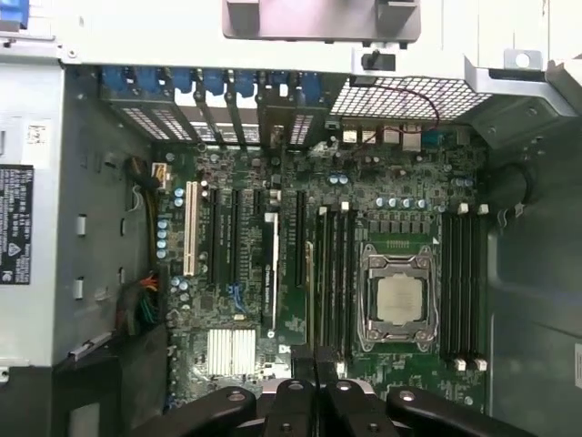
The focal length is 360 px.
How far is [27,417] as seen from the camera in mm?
187

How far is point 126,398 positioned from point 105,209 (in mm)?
127

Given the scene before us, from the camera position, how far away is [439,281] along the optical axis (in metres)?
0.352

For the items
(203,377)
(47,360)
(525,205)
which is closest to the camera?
(47,360)

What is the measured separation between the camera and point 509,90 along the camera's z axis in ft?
0.727

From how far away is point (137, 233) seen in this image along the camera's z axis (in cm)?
31.1

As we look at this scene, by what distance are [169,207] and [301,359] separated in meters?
0.234

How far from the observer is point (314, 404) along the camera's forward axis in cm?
10.9

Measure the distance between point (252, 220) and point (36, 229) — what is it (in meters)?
0.182

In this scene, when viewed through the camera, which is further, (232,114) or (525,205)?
(525,205)

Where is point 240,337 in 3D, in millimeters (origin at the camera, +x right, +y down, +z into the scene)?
(-45, 105, 333)

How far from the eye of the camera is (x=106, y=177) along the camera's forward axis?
251mm

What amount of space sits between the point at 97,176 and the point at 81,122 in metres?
0.038

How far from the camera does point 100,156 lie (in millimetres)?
240

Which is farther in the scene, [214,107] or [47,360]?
[214,107]

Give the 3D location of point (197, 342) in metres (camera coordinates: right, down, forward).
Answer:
(-0.086, 0.112, 0.338)

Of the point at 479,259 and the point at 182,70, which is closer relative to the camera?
the point at 182,70

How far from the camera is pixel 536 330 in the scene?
11.44 inches

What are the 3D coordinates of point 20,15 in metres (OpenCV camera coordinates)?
(-0.149, -0.115, 0.198)

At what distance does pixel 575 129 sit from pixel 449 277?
16.5 centimetres

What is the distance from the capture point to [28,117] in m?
0.193

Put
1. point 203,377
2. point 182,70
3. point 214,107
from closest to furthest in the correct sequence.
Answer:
point 182,70 < point 214,107 < point 203,377
